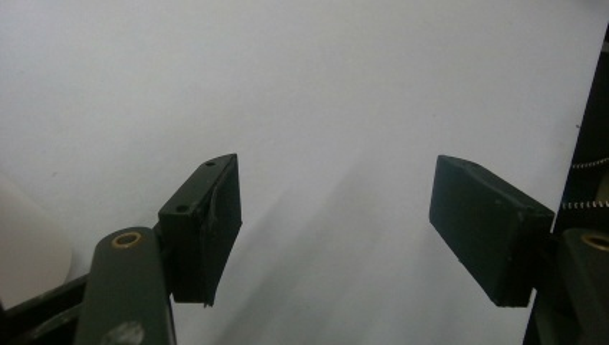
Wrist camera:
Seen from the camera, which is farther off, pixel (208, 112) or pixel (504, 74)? pixel (504, 74)
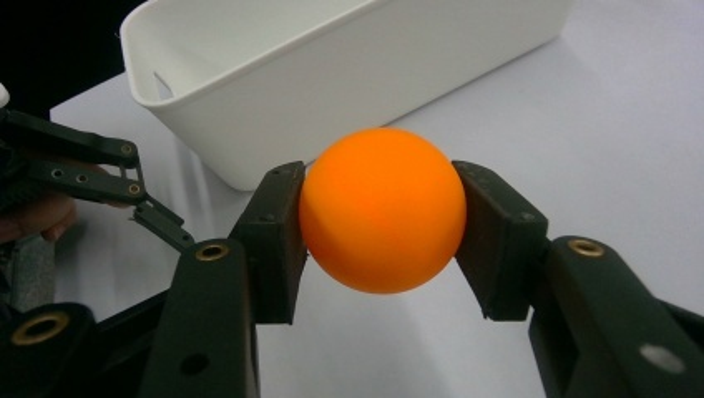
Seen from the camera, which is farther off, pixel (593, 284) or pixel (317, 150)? pixel (317, 150)
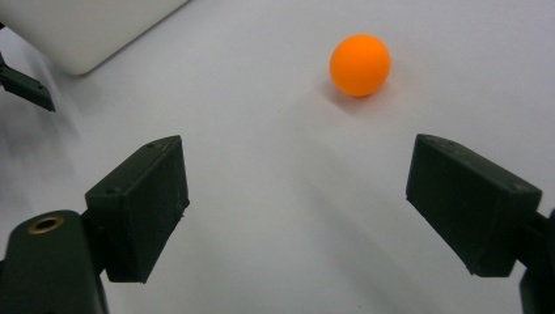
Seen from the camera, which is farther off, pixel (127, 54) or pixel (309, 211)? pixel (127, 54)
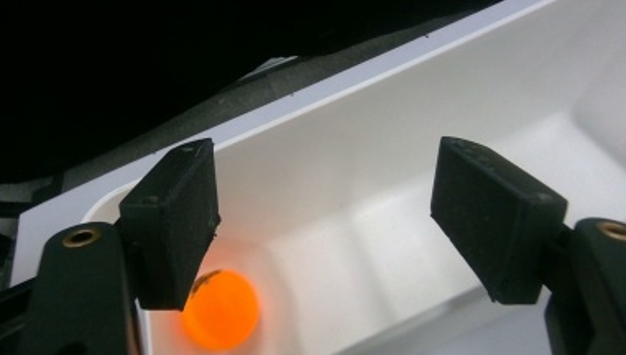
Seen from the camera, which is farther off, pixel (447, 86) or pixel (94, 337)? pixel (447, 86)
